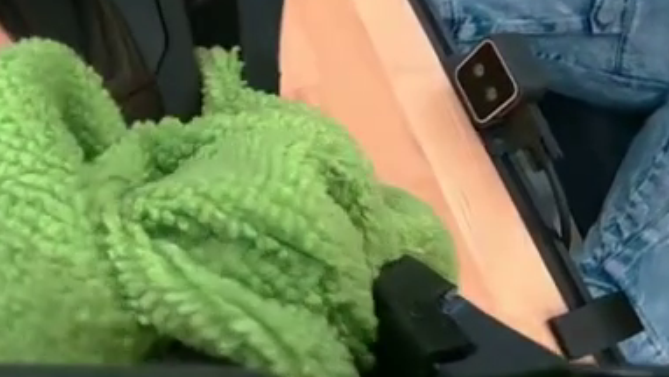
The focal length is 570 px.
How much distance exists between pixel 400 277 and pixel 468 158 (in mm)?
318

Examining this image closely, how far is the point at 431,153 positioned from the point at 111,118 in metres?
0.309

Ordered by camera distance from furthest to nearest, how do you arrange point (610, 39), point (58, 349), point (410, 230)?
point (610, 39) → point (410, 230) → point (58, 349)

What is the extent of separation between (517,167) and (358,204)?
1.074 ft

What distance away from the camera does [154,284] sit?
2.55 inches

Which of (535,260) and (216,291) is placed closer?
(216,291)

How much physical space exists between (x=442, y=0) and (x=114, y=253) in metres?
0.715

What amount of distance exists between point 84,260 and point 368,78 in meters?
0.343

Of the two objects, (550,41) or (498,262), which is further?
(550,41)

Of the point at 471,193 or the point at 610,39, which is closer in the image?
the point at 471,193

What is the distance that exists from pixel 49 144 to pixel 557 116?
2.622 ft

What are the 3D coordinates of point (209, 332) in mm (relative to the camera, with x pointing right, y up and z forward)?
(-14, -16, 63)

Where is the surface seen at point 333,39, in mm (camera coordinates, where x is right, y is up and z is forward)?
(-1, 106, 400)

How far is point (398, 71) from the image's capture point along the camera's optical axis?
0.403 metres

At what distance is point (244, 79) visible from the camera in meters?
0.113

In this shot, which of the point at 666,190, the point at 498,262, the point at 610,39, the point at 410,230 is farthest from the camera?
the point at 610,39

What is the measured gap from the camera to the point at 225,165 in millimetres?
79

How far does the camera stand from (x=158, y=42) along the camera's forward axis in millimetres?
98

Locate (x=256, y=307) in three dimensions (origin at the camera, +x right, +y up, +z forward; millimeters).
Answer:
(-10, -15, 70)

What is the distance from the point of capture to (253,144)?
84mm

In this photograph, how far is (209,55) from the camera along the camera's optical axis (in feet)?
0.368

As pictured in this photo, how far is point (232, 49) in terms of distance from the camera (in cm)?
11.3

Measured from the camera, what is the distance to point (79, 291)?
6.6 cm
